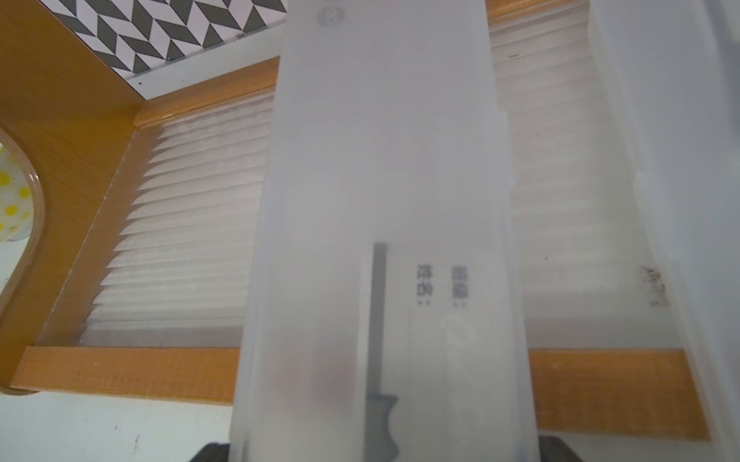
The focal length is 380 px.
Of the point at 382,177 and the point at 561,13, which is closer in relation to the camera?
the point at 382,177

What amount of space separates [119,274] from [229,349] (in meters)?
0.109

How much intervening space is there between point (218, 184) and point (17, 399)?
16.3cm

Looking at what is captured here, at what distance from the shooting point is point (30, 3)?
20.4 centimetres

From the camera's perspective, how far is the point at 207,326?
0.536 feet

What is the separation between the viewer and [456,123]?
4.46 inches

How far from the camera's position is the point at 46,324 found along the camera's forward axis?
0.197 metres

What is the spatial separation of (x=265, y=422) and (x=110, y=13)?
0.408m

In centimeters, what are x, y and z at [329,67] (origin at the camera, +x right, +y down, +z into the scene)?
(-1.4, -5.2, 12.8)

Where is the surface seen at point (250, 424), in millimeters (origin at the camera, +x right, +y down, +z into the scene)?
(-27, 40, 83)

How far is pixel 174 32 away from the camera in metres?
0.349

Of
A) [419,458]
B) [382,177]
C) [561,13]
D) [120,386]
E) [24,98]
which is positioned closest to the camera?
[419,458]

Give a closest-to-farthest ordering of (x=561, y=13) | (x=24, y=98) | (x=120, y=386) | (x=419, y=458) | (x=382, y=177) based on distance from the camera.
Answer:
(x=419, y=458), (x=382, y=177), (x=120, y=386), (x=561, y=13), (x=24, y=98)

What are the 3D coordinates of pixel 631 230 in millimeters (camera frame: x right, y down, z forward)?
(79, 0, 121)

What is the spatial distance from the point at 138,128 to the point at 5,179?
0.349 ft

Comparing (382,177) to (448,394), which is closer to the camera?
(448,394)

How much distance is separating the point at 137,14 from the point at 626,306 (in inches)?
16.52

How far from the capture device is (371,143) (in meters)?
0.113

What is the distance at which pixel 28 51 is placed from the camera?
20.0 cm

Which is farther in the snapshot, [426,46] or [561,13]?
[561,13]

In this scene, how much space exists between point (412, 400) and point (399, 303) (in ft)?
0.066

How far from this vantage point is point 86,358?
0.527 feet

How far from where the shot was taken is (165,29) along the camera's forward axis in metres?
0.348
